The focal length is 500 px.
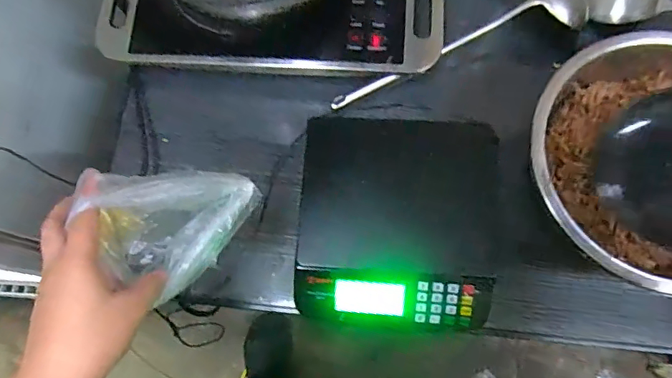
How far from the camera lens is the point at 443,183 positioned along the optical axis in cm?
59.4

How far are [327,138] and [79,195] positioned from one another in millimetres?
284

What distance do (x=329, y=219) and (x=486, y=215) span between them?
0.182 metres

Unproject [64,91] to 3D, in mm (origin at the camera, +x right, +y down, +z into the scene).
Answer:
(-469, -169, 858)

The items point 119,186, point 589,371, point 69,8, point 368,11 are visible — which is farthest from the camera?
point 589,371

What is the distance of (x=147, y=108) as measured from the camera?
0.646 metres

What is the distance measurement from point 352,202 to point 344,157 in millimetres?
55

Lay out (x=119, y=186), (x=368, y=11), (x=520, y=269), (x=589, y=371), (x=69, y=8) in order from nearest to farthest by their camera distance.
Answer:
(x=119, y=186) → (x=520, y=269) → (x=368, y=11) → (x=69, y=8) → (x=589, y=371)

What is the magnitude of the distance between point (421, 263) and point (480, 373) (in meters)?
0.786

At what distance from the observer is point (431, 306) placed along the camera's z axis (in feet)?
1.793

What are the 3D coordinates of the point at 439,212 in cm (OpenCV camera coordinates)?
(12.3, 2.9, 59.1)

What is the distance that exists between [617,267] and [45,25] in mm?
894

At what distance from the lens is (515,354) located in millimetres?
1217

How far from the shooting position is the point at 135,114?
2.115 feet

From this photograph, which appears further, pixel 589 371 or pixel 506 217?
pixel 589 371

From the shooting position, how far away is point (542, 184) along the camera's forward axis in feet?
1.637

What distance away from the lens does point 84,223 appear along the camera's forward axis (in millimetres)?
358

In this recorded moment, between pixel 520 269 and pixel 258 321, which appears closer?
pixel 520 269

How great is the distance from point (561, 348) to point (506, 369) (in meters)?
0.138

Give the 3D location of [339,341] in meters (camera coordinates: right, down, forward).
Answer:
(0.010, 0.372, 1.215)

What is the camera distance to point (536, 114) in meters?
0.520

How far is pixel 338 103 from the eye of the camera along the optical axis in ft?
2.103

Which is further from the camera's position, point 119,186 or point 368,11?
point 368,11
